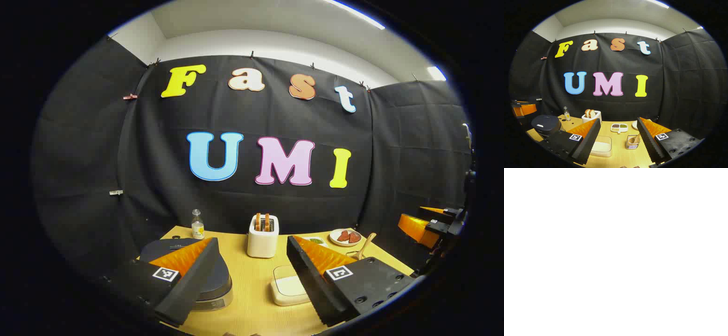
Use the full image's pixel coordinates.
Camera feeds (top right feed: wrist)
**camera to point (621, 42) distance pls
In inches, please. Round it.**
approx. 38 in

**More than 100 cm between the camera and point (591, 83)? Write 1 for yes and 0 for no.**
0

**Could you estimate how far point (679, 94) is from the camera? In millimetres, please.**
approx. 704 mm

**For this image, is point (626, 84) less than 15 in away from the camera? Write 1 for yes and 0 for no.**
0

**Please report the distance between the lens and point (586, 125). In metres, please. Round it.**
approx. 0.10 m

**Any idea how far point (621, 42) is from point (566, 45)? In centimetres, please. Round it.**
approx. 84 cm

